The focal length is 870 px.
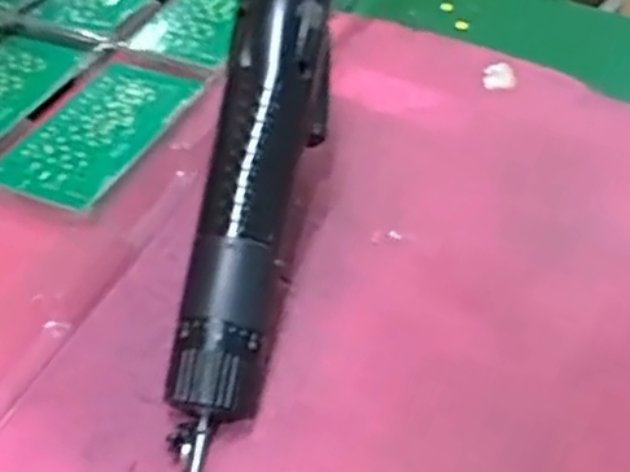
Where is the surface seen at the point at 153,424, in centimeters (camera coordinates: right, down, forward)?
(-6.0, 7.0, 32.2)

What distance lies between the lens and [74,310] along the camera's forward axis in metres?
0.357

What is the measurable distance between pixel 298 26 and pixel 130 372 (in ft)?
0.501

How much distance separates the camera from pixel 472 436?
12.84 inches

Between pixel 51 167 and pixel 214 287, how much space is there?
0.132 meters

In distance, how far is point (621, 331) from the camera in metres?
0.365

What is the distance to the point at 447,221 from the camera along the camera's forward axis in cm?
39.7

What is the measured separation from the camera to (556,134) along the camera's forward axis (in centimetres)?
44.1

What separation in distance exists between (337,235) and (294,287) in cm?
3.5

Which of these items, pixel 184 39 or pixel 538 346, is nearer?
pixel 538 346

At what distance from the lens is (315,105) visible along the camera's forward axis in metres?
0.352

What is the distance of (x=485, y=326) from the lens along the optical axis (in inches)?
14.30

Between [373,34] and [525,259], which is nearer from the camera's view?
[525,259]

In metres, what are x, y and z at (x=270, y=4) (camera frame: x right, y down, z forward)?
(-0.018, -0.094, 0.357)

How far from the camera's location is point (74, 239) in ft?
1.237

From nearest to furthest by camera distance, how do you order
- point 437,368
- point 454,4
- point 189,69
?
1. point 437,368
2. point 189,69
3. point 454,4

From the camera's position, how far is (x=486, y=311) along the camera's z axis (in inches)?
14.53

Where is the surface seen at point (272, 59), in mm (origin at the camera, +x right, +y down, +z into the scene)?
(-17, -69, 344)

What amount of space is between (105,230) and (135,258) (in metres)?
0.019

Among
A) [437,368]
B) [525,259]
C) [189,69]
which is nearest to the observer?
[437,368]

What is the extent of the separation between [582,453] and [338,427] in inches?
3.54

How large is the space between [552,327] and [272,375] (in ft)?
0.391
